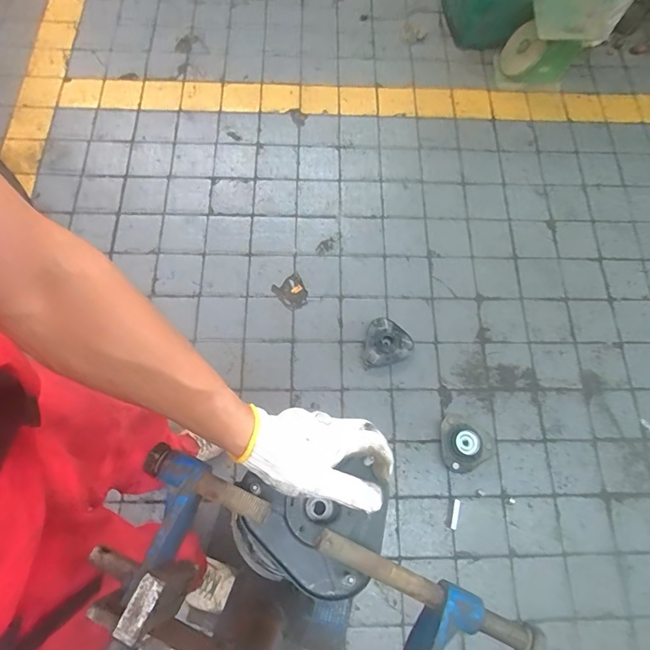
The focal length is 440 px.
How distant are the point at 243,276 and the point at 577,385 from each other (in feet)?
3.688

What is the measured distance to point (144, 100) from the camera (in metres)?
1.685

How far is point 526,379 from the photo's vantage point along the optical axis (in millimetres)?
1388

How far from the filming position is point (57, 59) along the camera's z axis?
1764 millimetres

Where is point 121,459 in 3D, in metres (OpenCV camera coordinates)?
(-0.363, 0.239, 0.782)

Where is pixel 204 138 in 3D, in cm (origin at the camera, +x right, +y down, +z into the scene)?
(-44.7, -69.5, 163.1)

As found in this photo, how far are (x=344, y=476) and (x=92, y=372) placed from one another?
257 mm

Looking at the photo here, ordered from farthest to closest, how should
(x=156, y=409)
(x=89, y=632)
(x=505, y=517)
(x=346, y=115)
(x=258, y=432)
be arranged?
(x=346, y=115)
(x=505, y=517)
(x=89, y=632)
(x=258, y=432)
(x=156, y=409)

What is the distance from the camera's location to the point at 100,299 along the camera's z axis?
34.1 cm

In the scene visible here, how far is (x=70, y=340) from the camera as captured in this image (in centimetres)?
33.6

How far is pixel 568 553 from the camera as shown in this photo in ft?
4.012

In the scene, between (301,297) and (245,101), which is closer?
(301,297)

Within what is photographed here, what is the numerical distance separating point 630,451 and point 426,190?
1062mm

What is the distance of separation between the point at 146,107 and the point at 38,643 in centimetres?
174.1

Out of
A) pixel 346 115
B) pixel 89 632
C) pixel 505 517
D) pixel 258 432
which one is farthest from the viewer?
pixel 346 115

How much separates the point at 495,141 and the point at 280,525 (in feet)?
5.364

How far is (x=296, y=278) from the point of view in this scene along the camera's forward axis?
1.455 meters

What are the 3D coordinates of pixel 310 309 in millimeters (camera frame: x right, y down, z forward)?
(-48, -50, 1428)

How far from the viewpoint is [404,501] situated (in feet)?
4.040

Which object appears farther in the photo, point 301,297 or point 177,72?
point 177,72

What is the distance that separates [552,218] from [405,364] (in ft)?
2.604

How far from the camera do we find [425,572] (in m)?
1.185

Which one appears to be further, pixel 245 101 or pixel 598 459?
pixel 245 101
